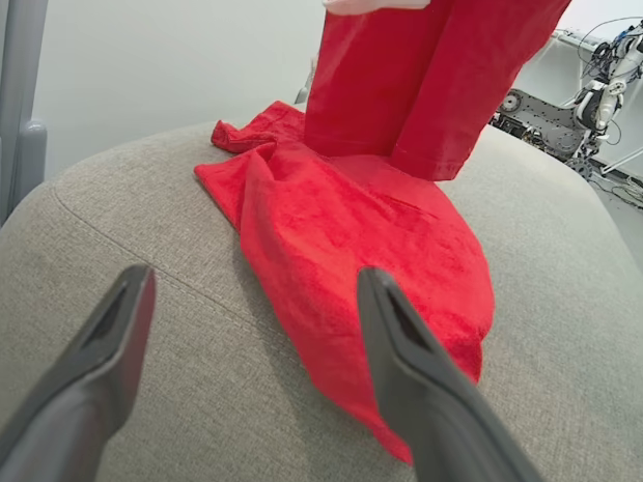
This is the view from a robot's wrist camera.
Q1. Is the separation between the point at (583, 480) and the camera under 40 cm? True or false?
A1. True

Q2. Who's closer to the camera, the red jersey near (418, 54) or the plain red T-shirt near (344, 239)?
A2. I'd say the plain red T-shirt.

Q3. Measure the straight-line distance from the red jersey near (418, 54) to the plain red T-shirt near (344, 239). No need to be exact.
A3. About 17 cm apart.

Q4. For the point at (420, 145) and the grey seat near (199, 437), whose distance to the camera is larger?
A4. The point at (420, 145) is farther.

Q5. How much distance lies between the point at (195, 475) and the point at (476, 116), point to point? No need to be exact.
A5. 31 cm or so.

Q6. From the camera's point of view, how much farther is the point at (555, 192) than the point at (195, 475)? No need to be exact.
A6. Approximately 44 cm.

Q7. Please tell me the depth of the point at (387, 218) as seen from the camera. No need to be exact.
A7. Around 31 cm.

Q8. Is the point at (288, 376) more distant from the camera than 40 cm? True or false?
A8. False

